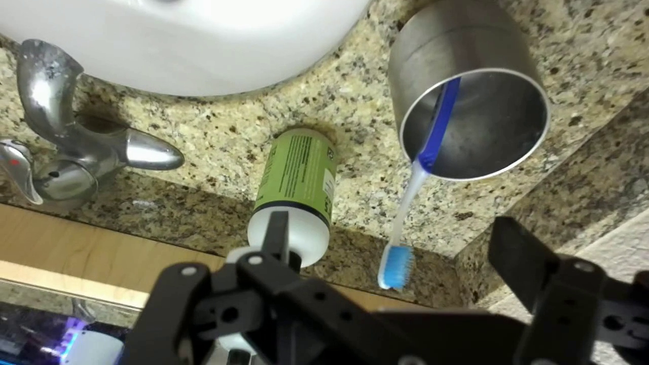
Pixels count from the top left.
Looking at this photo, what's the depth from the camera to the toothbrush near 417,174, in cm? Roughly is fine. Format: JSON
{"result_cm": 22}

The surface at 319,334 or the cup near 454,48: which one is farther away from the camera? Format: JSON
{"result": "cup near 454,48"}

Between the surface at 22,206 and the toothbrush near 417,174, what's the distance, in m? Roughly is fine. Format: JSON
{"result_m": 0.39}

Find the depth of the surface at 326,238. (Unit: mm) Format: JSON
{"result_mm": 298}

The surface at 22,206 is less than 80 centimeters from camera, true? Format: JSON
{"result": true}

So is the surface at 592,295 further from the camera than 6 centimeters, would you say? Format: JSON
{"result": true}

